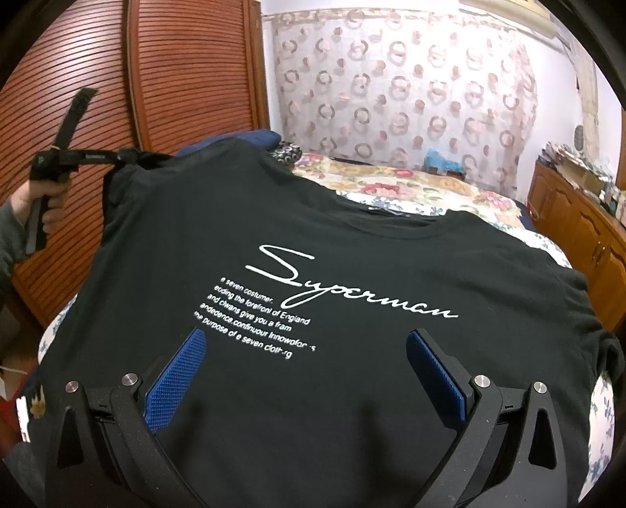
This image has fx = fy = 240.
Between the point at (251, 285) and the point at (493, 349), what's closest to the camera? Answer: point at (493, 349)
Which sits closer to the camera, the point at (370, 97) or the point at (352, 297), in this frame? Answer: point at (352, 297)
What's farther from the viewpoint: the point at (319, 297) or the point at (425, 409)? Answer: point at (319, 297)
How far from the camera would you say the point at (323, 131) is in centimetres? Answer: 192.4
